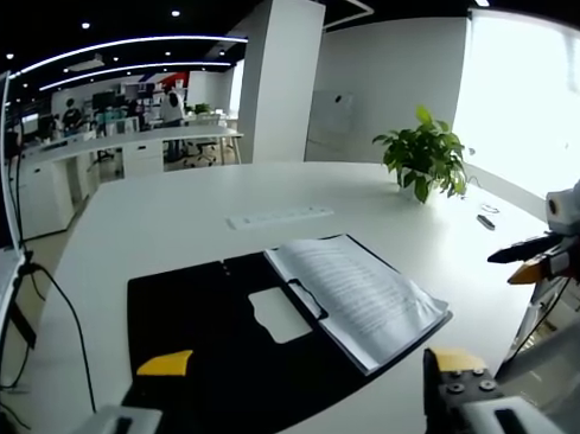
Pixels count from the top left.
As far as I can tell, the spot at pixel (292, 117) is 2.97 m from the camera.
The depth gap between the spot at pixel (293, 311) and the farther spot at pixel (381, 147) is 2.54 m.
Of the spot at pixel (339, 43) and the spot at pixel (225, 69), the one in front from the camera's view is the spot at pixel (339, 43).
The spot at pixel (273, 94) is at a depth of 2.69 m.
Seen from the camera, the spot at pixel (382, 202) lies at a depth of 0.85 m.
The spot at pixel (382, 202) lies at a distance from the spot at pixel (292, 117) of about 2.44 m.
